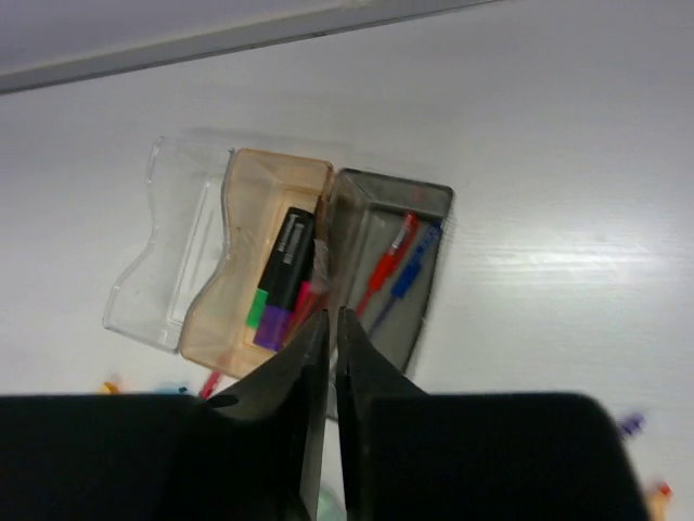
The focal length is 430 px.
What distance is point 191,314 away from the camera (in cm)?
31.0

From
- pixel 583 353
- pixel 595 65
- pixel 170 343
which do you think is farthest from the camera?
pixel 170 343

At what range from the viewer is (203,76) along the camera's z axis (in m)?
0.42

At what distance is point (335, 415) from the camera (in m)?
0.33

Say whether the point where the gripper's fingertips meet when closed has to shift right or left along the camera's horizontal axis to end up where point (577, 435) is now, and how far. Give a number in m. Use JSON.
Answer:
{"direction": "right", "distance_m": 0.022}

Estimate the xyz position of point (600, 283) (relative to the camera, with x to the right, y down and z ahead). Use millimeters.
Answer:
(168, 14, 284)

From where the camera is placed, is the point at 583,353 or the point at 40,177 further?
the point at 40,177

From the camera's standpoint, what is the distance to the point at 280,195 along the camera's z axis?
36.1cm

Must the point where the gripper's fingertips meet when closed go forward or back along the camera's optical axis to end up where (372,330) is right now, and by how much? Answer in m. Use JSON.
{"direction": "forward", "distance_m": 0.178}

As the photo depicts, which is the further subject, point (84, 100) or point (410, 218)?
point (84, 100)

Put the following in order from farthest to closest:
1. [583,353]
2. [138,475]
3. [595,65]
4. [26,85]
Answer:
[26,85], [595,65], [583,353], [138,475]

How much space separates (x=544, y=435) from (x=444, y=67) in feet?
1.17

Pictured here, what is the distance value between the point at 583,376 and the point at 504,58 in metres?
0.24

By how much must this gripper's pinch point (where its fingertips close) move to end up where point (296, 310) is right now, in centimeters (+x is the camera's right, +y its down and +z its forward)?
(-3.4, 1.6, 17.3)

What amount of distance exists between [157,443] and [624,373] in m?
0.31

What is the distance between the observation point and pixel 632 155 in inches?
11.38

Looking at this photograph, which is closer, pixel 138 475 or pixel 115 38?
pixel 138 475

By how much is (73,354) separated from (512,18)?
0.50 m

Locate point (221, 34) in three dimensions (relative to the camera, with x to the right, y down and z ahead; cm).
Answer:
(-12.7, -22.8, 42.2)

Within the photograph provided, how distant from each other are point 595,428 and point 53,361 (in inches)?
20.17

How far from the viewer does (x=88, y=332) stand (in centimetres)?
41.7

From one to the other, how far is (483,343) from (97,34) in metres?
0.50

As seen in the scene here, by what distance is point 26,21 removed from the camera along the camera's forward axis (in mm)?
446

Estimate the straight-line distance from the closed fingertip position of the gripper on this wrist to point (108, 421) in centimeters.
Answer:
11.7

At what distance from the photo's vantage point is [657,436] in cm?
26.2

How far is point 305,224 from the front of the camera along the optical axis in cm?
32.9

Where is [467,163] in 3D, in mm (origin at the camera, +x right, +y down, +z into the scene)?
(90, -76, 324)
